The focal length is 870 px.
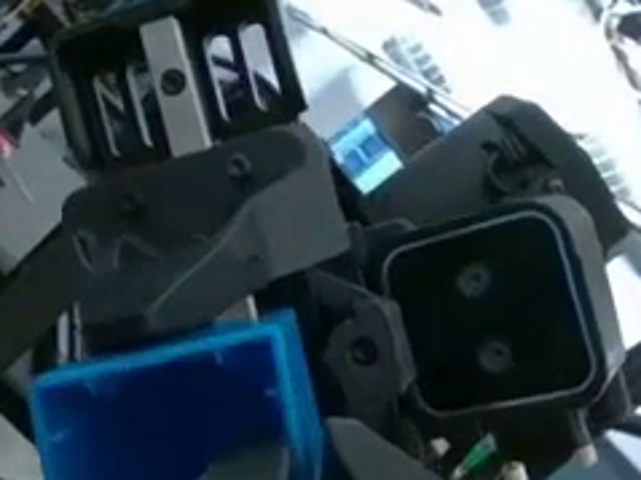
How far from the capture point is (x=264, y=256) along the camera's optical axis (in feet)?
0.558

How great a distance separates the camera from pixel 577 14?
4586 mm

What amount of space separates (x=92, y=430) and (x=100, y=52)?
0.421ft

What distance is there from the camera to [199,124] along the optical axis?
0.657 feet

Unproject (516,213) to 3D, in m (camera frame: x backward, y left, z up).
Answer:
(-0.214, -0.046, 0.006)

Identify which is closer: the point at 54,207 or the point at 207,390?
the point at 207,390

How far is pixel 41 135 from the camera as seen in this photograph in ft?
4.250

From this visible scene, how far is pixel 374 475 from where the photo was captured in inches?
3.43

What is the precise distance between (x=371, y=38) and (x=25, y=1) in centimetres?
217.6

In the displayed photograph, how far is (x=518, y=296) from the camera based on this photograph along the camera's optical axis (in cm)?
21.3

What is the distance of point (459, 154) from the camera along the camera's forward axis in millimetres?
280

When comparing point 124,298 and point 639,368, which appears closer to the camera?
point 124,298

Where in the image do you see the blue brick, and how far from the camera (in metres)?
[266, 422], 0.100 metres

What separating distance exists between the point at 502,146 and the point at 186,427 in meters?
0.195

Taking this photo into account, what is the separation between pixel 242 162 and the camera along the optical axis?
187mm

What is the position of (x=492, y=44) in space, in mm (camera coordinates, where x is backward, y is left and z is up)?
(-4731, -872, 1011)

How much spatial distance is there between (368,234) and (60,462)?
0.145 metres
